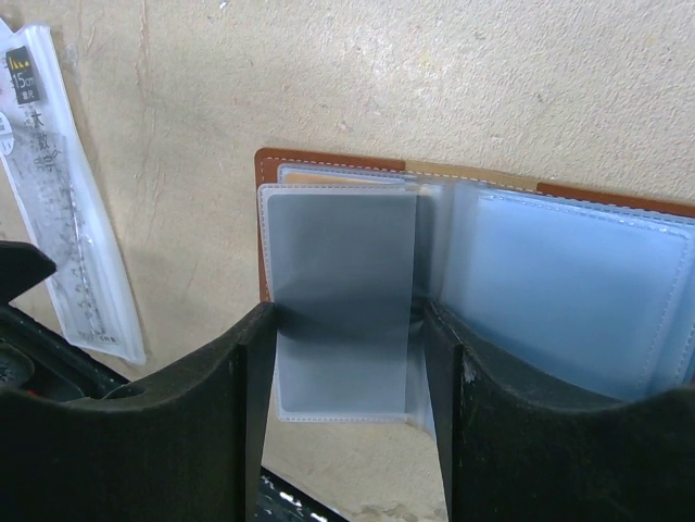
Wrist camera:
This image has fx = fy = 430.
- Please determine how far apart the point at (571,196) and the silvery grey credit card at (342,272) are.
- 7.3 centimeters
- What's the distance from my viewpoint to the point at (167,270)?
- 21.5 centimeters
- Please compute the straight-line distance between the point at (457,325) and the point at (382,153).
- 6.3 centimeters
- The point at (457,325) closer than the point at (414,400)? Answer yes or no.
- Yes
